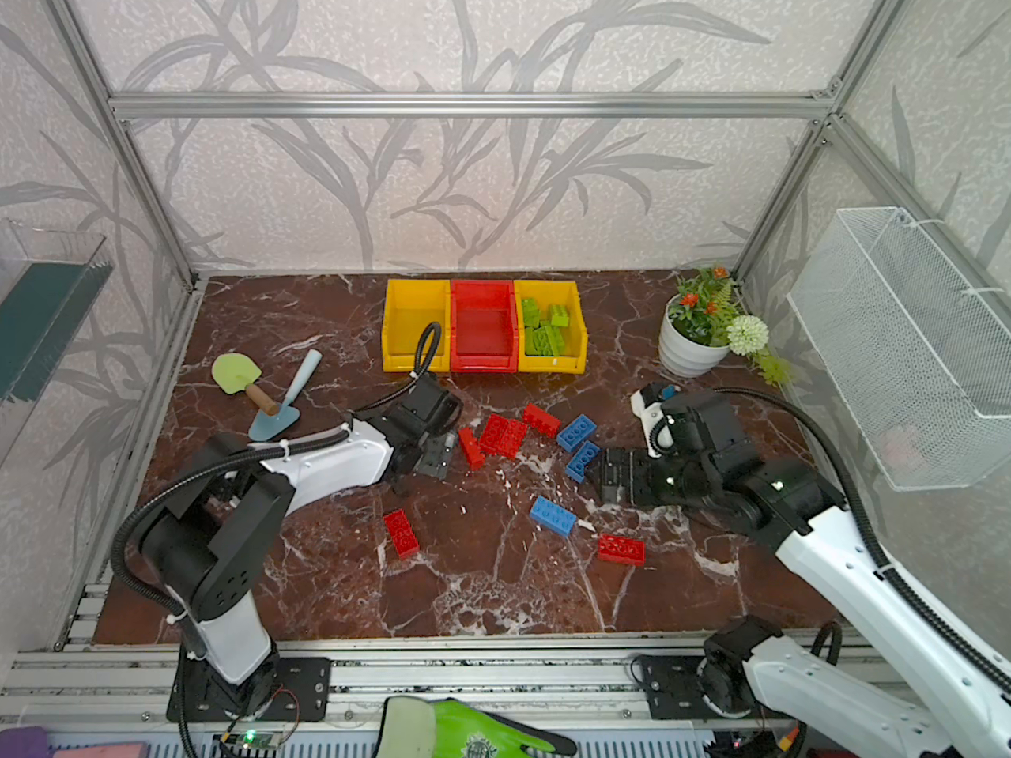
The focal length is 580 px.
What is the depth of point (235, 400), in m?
1.035
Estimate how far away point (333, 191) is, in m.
1.121
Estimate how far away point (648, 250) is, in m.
1.237
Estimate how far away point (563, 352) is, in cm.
108.9
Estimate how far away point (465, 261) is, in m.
1.251
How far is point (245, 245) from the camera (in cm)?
121.4
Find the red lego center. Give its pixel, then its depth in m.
(502, 435), 0.968 m
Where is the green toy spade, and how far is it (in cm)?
(232, 371), 107.4 cm
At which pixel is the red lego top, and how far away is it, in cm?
(537, 417), 98.6 cm
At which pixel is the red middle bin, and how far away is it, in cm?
(484, 315), 119.4 cm
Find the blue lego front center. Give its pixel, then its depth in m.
(552, 515), 0.886 m
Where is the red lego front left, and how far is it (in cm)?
(398, 525), 87.3 cm
